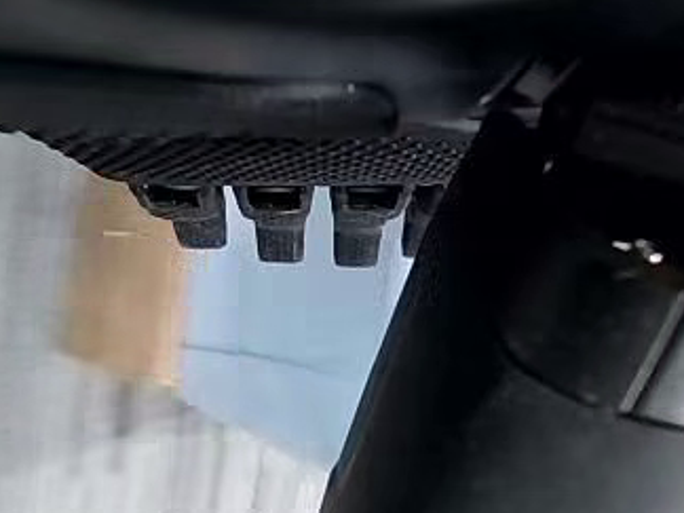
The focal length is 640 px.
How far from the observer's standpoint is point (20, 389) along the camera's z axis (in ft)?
2.55

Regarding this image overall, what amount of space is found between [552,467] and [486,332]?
14 millimetres

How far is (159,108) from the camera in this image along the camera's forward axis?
6.1 cm

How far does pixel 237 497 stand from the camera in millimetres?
1206

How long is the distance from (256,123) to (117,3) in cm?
1.6

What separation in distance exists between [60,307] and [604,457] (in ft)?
2.76

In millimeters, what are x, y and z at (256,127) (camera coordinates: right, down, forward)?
(-8, -12, 63)

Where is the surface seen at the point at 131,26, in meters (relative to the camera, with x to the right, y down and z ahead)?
(-0.017, -0.018, 0.052)

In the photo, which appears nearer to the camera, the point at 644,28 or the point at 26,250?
the point at 644,28

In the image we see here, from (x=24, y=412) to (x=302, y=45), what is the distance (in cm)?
86.2

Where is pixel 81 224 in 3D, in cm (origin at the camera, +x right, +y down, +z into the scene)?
(-32.8, -3.9, 80.8)

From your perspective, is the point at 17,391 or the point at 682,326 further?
the point at 17,391

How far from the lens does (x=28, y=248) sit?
2.475 ft

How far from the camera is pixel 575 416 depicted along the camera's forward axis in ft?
0.18

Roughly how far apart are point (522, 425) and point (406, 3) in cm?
3.6

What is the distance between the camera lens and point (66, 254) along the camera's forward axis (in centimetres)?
79.8

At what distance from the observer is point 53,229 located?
779mm

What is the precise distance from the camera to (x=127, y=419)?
933 mm

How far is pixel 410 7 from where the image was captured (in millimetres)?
50

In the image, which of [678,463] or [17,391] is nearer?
[678,463]
